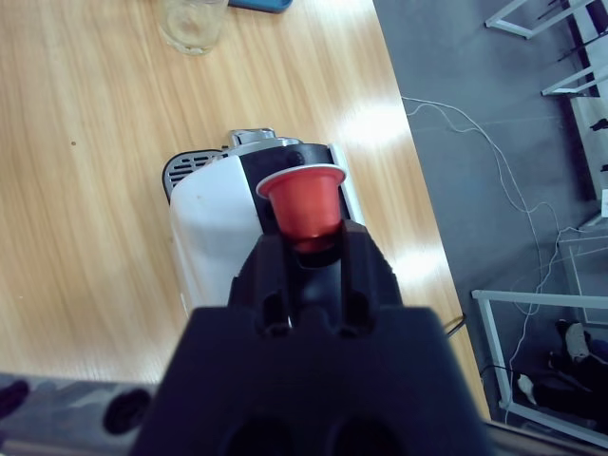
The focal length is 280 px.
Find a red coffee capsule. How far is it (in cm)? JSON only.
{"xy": [301, 199], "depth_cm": 10.7}
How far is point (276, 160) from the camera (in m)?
0.130
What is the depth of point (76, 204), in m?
0.263
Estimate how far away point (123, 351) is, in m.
0.268
